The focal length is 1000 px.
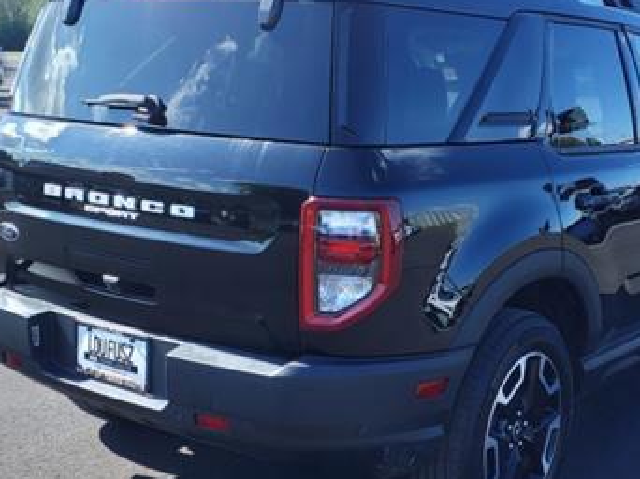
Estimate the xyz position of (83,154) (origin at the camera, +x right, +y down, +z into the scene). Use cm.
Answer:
(-79, -28, 343)

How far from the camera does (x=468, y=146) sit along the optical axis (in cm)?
329

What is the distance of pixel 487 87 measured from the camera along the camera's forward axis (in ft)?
11.3

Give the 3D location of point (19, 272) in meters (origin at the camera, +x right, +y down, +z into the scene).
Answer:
(-1.12, 0.12, 3.80)

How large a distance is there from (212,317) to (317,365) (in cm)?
40

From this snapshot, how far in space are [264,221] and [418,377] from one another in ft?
2.16

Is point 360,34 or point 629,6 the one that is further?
point 629,6

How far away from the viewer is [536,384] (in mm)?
3675

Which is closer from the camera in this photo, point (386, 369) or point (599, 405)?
point (386, 369)

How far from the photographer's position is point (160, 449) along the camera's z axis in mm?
4426

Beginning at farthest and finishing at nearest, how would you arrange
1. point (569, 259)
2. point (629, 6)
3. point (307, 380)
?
point (629, 6) > point (569, 259) > point (307, 380)

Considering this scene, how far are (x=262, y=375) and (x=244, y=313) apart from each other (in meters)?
0.21

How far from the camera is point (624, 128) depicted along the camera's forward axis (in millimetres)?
4241

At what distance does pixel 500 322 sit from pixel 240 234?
3.21ft

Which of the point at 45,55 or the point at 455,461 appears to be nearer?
the point at 455,461

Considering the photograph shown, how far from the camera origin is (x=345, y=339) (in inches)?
115

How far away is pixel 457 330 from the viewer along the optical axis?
3145mm

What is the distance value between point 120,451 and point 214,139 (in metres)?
1.87

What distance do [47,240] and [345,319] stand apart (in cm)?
126

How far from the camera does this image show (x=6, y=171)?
377 centimetres

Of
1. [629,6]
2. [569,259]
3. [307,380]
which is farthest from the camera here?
[629,6]

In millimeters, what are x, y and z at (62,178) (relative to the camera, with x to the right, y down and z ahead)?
(-883, -207, 3504)

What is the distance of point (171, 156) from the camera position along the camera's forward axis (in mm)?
3183
